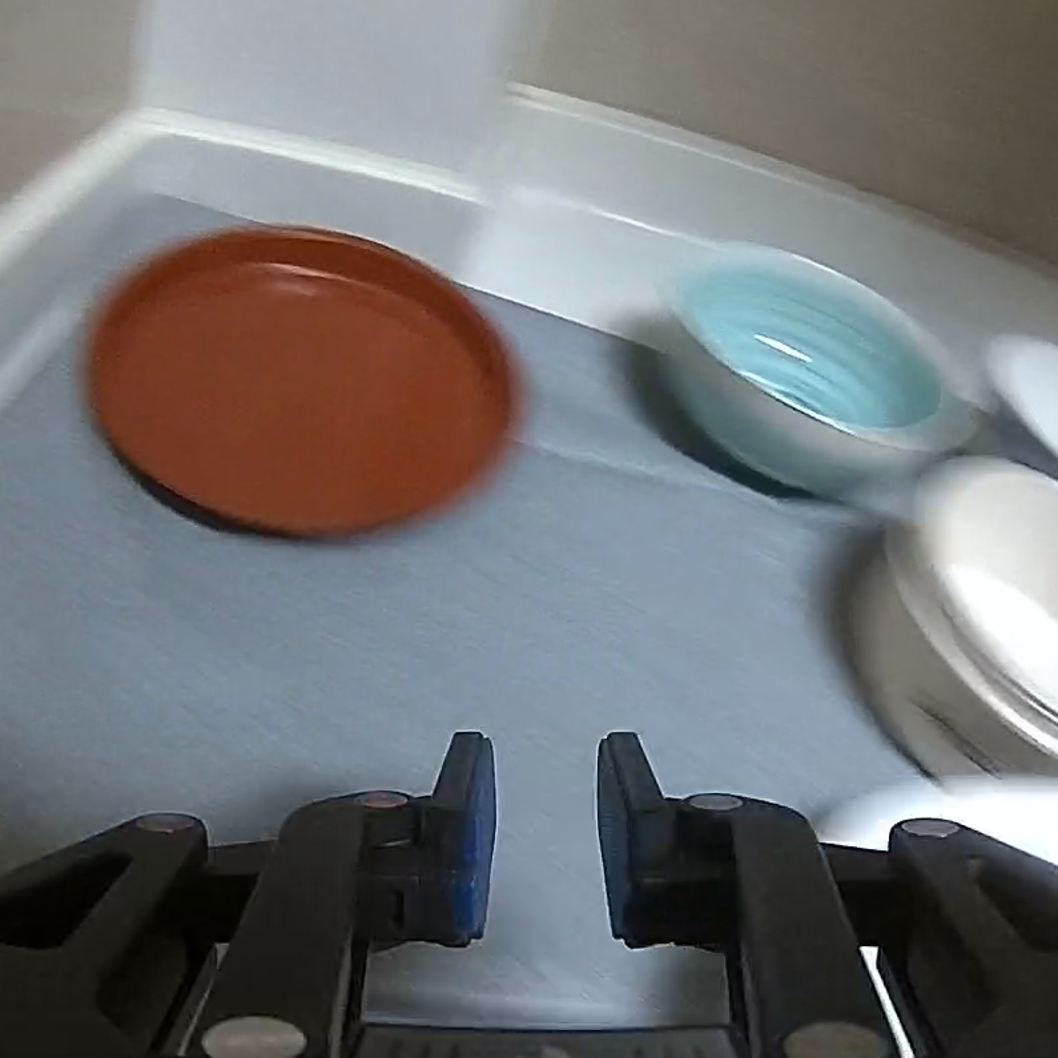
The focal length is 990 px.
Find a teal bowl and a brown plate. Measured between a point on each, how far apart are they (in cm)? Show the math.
Teal bowl: at (761, 326), depth ~ 40.1 cm
Brown plate: at (302, 381), depth ~ 32.9 cm
Offset in the image plane ~ 17.6 cm
Depth offset = 40.1 - 32.9 = 7.2 cm
Total distance = sqrt(offset in the image plane**2 + depth offset**2) = sqrt(17.6**2 + 7.2**2) = 19.0 cm
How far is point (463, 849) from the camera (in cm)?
10.5
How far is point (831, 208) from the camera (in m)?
0.517
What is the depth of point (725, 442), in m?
0.357
